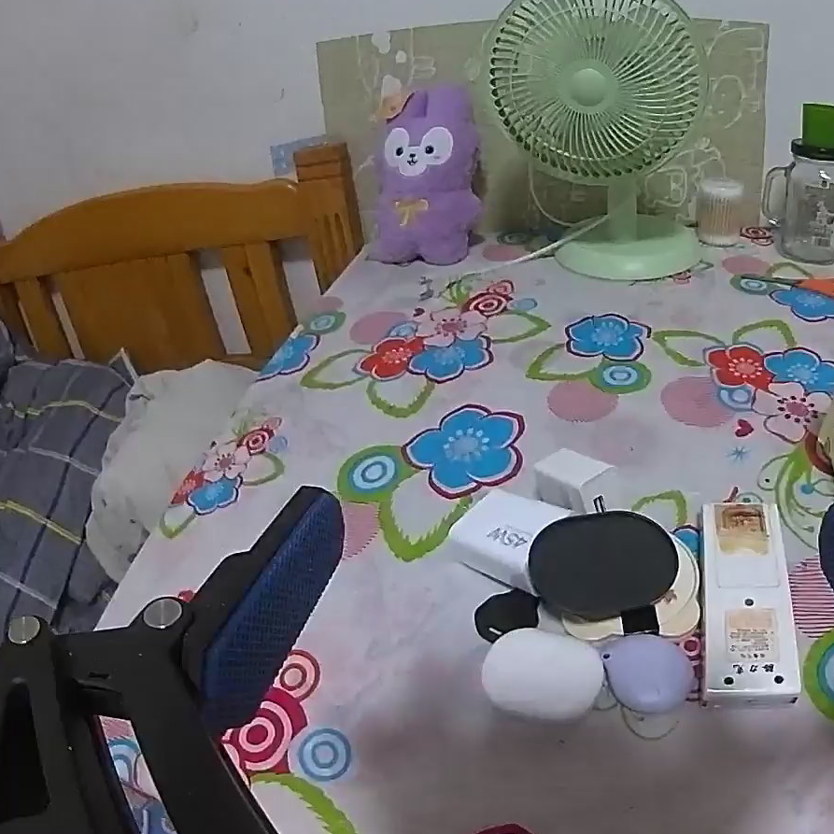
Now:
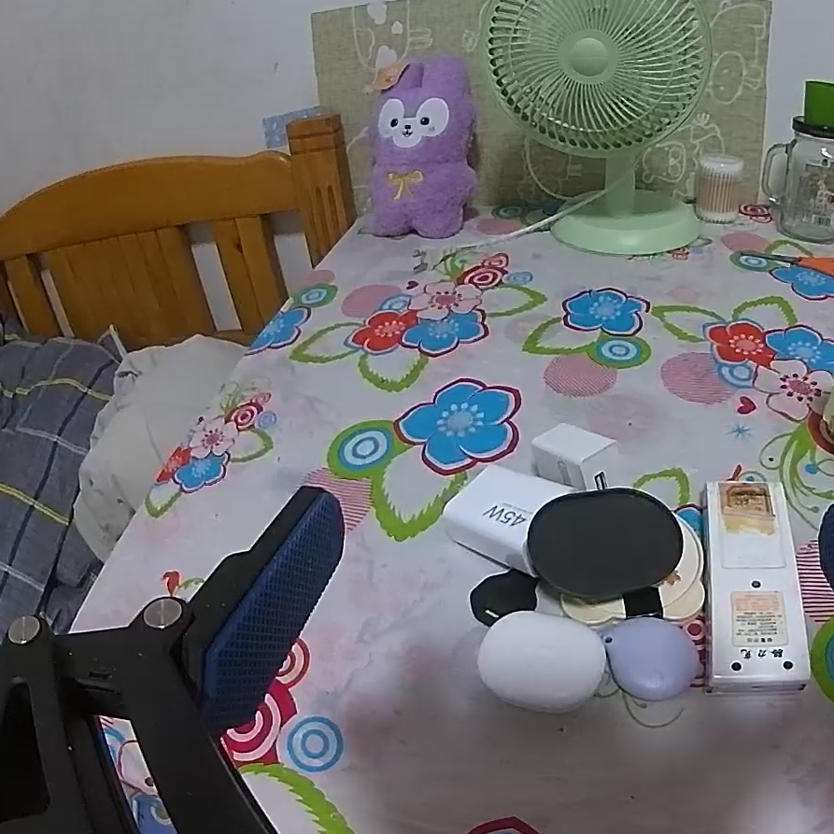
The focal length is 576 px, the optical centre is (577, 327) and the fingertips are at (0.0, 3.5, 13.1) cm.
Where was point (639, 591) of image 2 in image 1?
[636, 609]
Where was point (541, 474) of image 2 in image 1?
[543, 498]
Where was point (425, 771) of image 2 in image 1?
[431, 782]
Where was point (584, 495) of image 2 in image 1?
[583, 517]
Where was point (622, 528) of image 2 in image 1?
[620, 548]
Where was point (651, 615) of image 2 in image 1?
[648, 632]
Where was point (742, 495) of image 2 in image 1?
[738, 516]
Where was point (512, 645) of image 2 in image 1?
[513, 660]
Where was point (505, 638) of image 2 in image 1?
[507, 653]
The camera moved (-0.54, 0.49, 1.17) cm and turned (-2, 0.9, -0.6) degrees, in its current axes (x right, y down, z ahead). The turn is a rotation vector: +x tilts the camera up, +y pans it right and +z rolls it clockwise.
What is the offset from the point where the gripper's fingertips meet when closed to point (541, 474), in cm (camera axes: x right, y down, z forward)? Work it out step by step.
Same point in image 1: (543, 498)
Lens distortion: small
With the camera's turn undone = (543, 498) rotated by (2, -0.9, 0.6) degrees = (533, 476)
Parallax in x = 533 - 541 = -8 px, too small to triangulate
Estimated depth: about 31.5 cm
Right of the camera: about -2.1 cm
Down from the camera: about 8.2 cm
From the fingertips = (right, down, depth) - fingertips = (-2.1, 8.2, 31.5) - (0.0, 3.5, 13.1) = (-2.1, 4.7, 18.4) cm
Between the fingers? no
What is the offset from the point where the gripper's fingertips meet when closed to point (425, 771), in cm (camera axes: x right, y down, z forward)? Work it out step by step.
Same point in image 1: (431, 782)
Lens distortion: too large to triangulate
Estimated depth: about 17.9 cm
Right of the camera: about -6.3 cm
Down from the camera: about 18.3 cm
From the fingertips = (right, down, depth) - fingertips = (-6.3, 18.3, 17.9) - (0.0, 3.5, 13.1) = (-6.3, 14.8, 4.8) cm
Between the fingers? no
